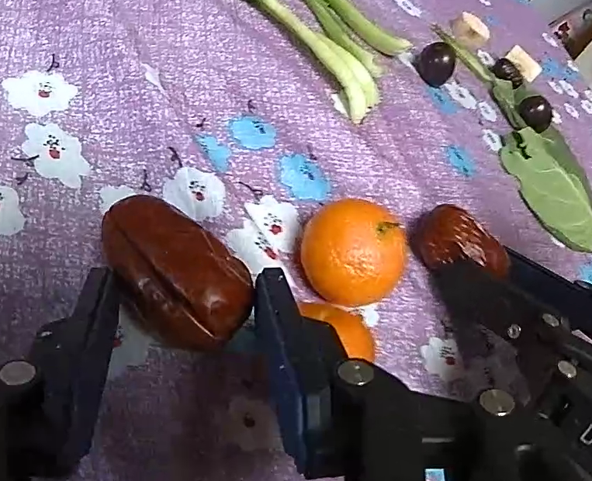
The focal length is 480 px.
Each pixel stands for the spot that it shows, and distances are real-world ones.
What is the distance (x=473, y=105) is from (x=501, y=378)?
183 mm

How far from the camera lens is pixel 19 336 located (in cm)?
11.3

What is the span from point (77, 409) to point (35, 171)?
93mm

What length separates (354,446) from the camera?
75mm

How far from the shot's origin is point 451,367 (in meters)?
0.183

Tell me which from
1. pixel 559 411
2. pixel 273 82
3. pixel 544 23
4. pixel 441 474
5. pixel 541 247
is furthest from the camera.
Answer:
pixel 544 23

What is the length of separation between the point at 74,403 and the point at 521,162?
11.34 inches

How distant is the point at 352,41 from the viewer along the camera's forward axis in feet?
0.768

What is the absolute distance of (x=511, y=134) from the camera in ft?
0.949

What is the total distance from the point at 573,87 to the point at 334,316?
1.457ft

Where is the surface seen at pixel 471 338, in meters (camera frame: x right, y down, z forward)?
(0.077, 0.044, 0.194)

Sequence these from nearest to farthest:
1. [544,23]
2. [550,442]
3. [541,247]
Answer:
[550,442]
[541,247]
[544,23]

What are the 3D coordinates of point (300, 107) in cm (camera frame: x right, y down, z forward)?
(0.3, -5.7, 20.2)

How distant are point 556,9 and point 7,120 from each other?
6.030 ft

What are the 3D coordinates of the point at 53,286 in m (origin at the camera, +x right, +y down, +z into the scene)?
(-0.068, 0.015, 0.124)

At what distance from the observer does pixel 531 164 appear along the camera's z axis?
0.284 meters

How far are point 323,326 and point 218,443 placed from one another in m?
0.053

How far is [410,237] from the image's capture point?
203 mm

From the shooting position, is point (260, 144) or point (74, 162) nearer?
point (74, 162)

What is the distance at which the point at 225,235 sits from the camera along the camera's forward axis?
0.482 ft

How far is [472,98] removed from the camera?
0.303m

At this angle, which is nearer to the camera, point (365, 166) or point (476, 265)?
point (476, 265)

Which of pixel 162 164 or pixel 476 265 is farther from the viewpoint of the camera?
pixel 476 265
